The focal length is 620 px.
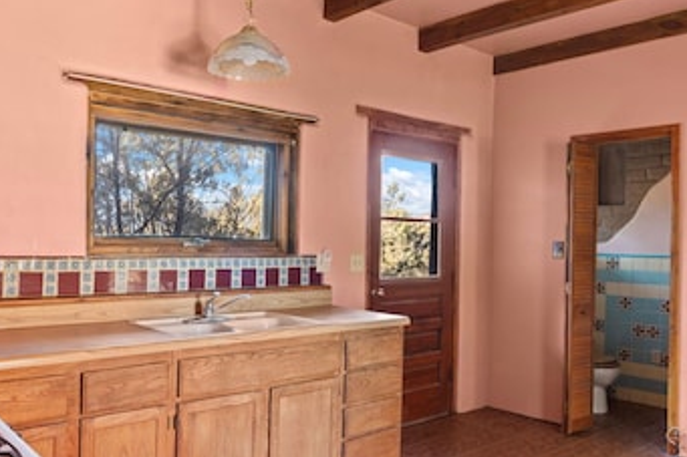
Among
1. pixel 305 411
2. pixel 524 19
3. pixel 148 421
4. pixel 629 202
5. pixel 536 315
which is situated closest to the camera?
pixel 148 421

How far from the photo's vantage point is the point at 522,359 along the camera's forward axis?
15.1ft

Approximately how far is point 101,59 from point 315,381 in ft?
5.79

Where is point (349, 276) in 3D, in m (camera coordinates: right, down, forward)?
(0.03, 0.31, 3.86)

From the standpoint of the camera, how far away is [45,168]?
2.60 metres

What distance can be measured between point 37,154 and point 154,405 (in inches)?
47.1

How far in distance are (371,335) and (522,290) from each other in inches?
76.5

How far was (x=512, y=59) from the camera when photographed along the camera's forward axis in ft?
15.5

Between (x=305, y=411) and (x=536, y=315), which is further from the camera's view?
(x=536, y=315)

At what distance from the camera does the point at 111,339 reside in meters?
2.28

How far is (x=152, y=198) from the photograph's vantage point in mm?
2993

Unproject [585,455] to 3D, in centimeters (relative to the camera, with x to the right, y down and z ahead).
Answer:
(144, 137, 380)

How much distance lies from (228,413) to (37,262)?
1.04 metres

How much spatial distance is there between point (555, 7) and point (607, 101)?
94 cm

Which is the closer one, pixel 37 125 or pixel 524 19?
pixel 37 125

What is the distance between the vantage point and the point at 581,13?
396 cm

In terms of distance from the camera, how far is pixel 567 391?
4.18 meters

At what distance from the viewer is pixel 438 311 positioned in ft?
14.5

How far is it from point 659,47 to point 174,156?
10.1 ft

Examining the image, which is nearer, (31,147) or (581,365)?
(31,147)

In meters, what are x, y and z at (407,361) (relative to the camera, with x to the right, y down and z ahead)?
(0.43, 0.91, 4.22)

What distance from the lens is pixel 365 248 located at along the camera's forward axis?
395 centimetres

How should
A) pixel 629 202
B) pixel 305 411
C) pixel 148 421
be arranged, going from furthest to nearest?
pixel 629 202 → pixel 305 411 → pixel 148 421
